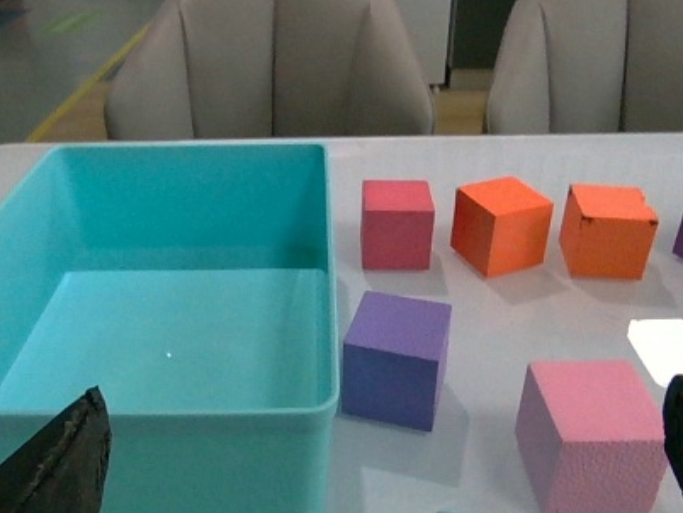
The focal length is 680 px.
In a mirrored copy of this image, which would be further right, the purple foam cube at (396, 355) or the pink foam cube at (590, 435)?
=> The purple foam cube
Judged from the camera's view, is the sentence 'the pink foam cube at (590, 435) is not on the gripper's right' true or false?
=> False
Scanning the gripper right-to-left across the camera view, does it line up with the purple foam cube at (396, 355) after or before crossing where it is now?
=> Before
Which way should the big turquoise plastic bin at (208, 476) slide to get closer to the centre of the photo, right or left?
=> Right
